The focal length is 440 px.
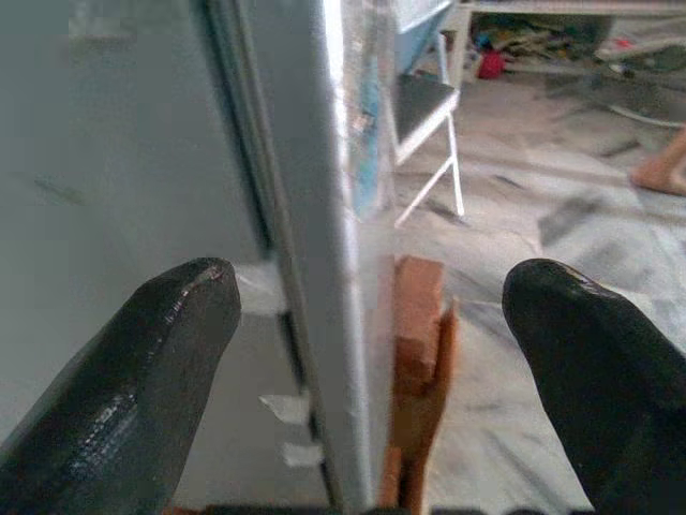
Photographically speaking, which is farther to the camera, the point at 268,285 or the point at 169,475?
the point at 268,285

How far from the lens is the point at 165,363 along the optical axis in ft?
0.216

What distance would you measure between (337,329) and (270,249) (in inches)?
2.44

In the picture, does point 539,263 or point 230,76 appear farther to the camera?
point 230,76

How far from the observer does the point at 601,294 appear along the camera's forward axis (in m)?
0.075

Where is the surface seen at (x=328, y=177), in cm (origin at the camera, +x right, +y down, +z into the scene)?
(-0.7, -3.1, 17.1)

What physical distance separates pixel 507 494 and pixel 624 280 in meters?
0.638

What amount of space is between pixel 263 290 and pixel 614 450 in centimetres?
17.3

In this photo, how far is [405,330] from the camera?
0.768 meters

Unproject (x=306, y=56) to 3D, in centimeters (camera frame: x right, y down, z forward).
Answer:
(-1.3, -6.5, 14.0)

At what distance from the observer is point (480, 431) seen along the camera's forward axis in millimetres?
822

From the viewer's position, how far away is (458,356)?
0.939 metres

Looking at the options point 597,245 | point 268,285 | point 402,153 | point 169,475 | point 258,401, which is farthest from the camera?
point 597,245

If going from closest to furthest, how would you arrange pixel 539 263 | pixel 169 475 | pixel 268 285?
pixel 169 475, pixel 539 263, pixel 268 285

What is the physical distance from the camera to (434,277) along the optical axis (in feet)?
2.822

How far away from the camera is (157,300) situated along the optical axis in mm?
72

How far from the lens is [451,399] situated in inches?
34.22

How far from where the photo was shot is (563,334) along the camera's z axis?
3.14 inches

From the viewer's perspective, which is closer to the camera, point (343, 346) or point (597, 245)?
point (343, 346)

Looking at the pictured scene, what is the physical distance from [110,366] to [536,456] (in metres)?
0.889

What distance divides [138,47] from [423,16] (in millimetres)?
830

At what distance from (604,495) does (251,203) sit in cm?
15.2

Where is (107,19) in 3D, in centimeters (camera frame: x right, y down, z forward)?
(-7.5, -7.5, 13.6)
